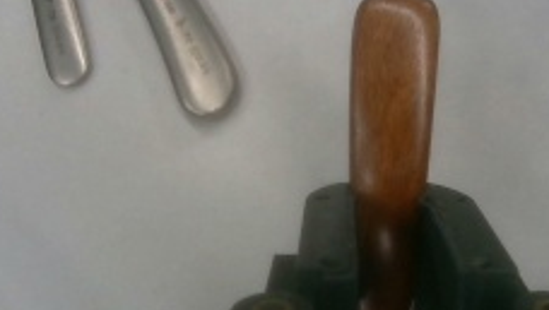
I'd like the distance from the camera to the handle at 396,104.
About 0.080m

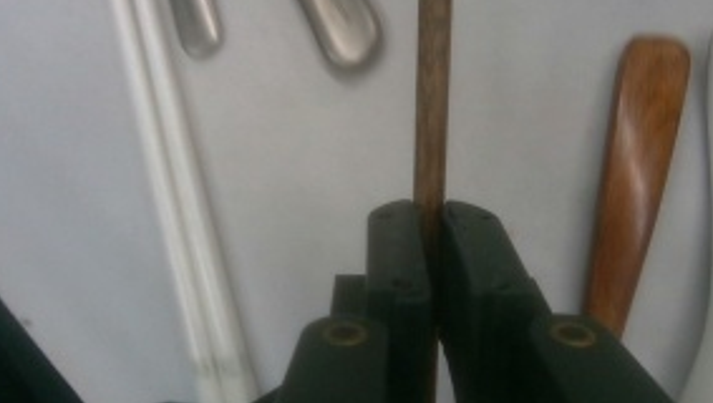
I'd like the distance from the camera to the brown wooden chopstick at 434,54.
About 0.088m

